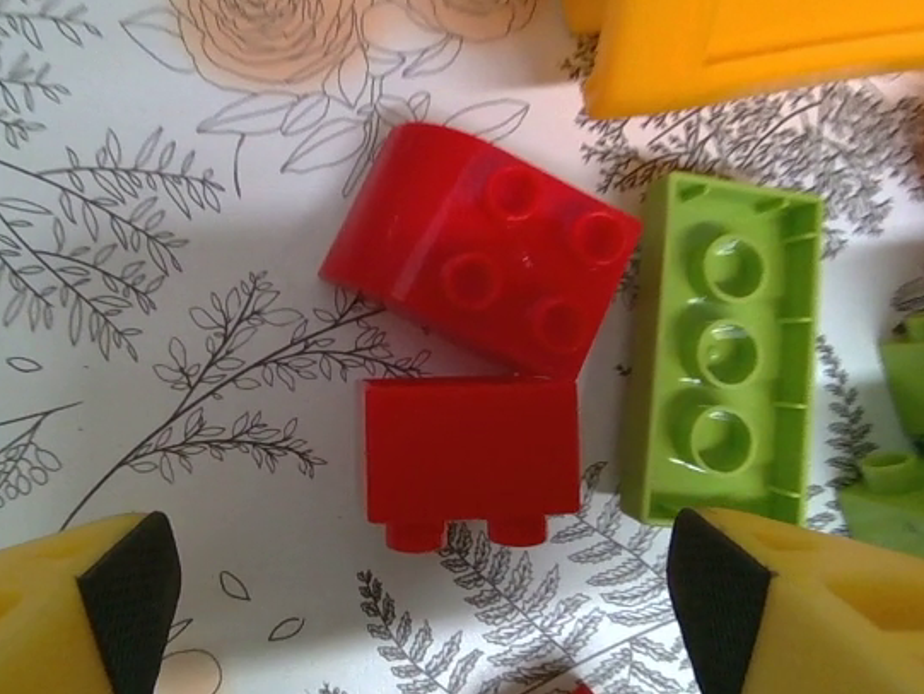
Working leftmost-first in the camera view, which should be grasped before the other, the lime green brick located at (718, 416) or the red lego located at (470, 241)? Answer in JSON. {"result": "the red lego"}
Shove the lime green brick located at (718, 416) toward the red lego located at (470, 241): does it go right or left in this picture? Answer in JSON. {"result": "left"}
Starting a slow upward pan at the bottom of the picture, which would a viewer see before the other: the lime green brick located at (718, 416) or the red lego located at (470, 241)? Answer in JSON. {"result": "the lime green brick"}
